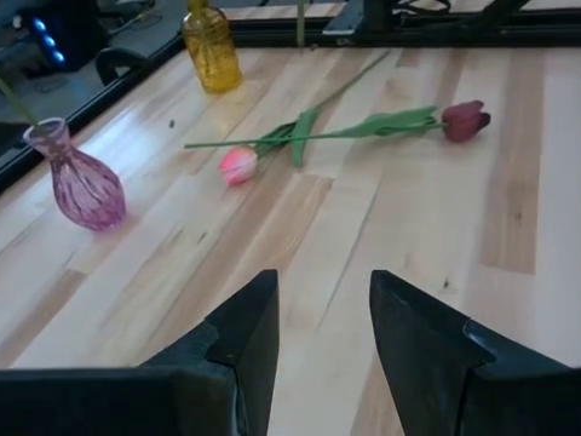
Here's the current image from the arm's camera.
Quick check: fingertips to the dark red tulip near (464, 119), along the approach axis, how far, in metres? 0.295 m
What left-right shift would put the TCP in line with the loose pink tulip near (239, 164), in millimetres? 61 mm left
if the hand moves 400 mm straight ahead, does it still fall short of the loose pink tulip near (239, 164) no
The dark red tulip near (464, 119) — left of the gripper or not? no
